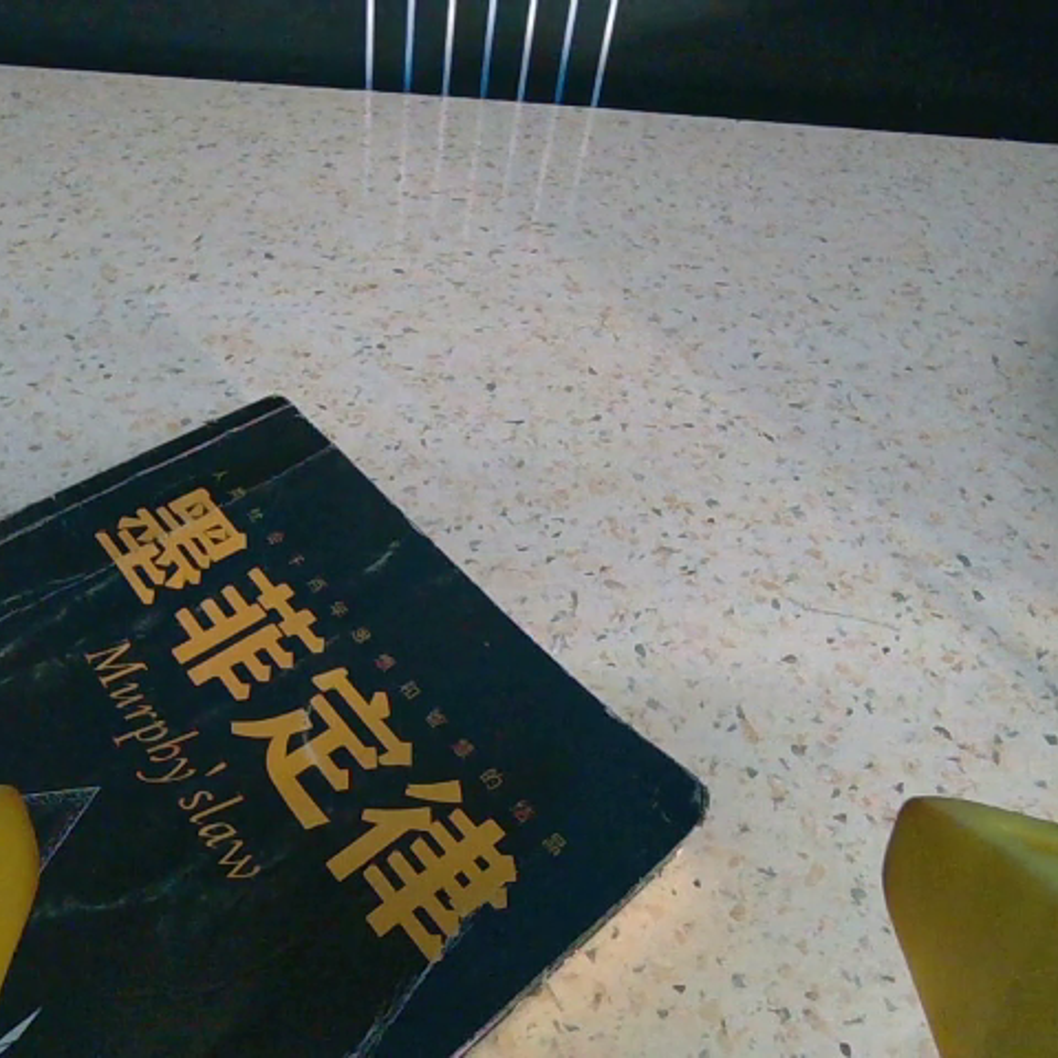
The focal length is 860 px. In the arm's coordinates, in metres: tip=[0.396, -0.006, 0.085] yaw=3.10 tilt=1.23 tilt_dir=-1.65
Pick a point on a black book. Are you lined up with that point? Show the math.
Black book: pixel (250, 752)
Going straight down, the gripper lands at: (421, 989)
Gap right in the picture ≈ -0.033 m
Gap up in the picture ≈ 0.039 m
Picture right, in the arm's axes = (cos(yaw), sin(yaw)) = (cos(3.10), sin(3.10)) = (-0.999, 0.042)
Picture up, in the arm's axes = (-sin(yaw), cos(yaw)) = (-0.042, -0.999)
Move = gap right × picture right + gap up × picture up = -0.033 × (-0.999, 0.042) + 0.039 × (-0.042, -0.999) = (0.031, -0.040) m
New position = tip + move = (0.396, -0.006) + (0.031, -0.040) = (0.427, -0.046) m
Distance to move = √(0.031² + (-0.040)²) = 0.051 m
Lined up (within 0.02 m)? 0.051 ≥ 0.02, so no
